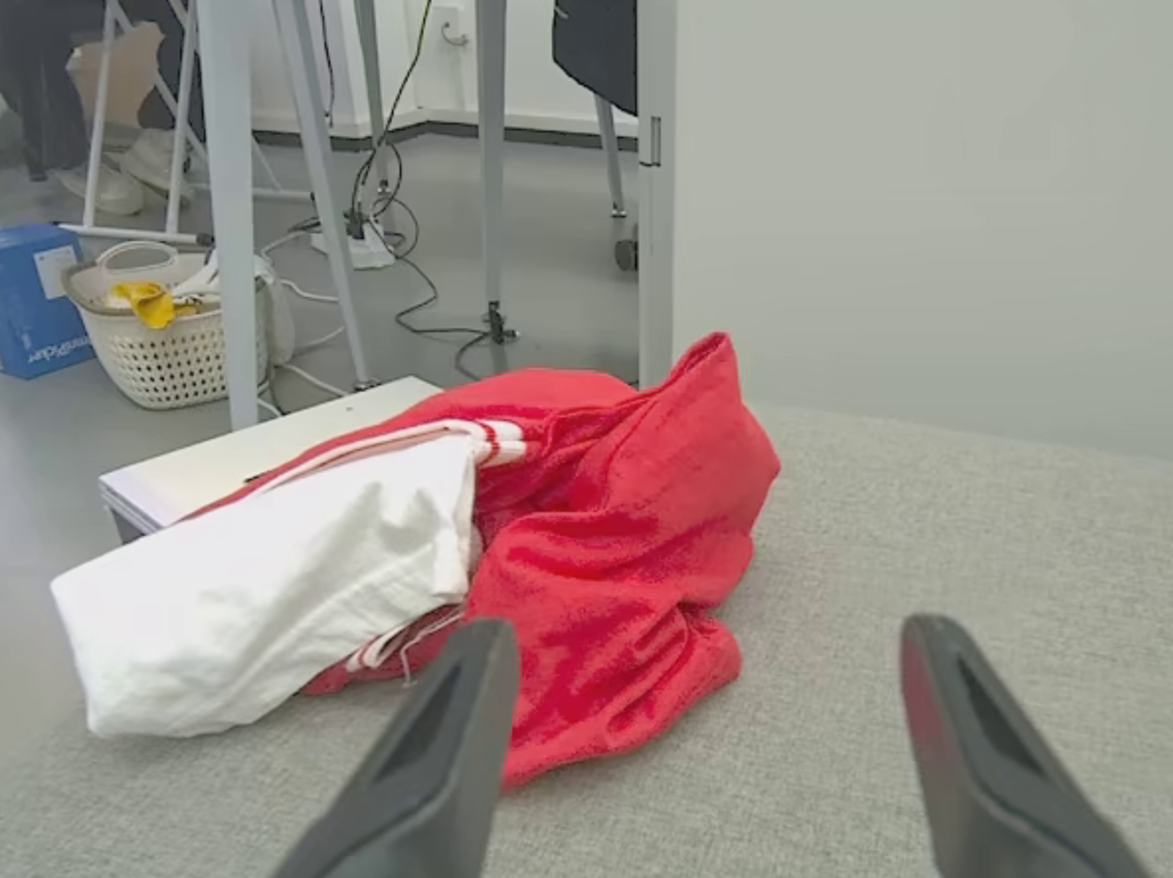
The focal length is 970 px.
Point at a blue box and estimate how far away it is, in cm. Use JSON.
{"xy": [14, 260], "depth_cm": 125.9}
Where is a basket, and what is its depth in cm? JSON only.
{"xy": [165, 364], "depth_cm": 119.4}
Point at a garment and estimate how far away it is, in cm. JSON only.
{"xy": [622, 503], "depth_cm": 27.0}
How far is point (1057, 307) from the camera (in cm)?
61.9
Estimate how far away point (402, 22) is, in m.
2.475
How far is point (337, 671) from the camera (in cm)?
28.4
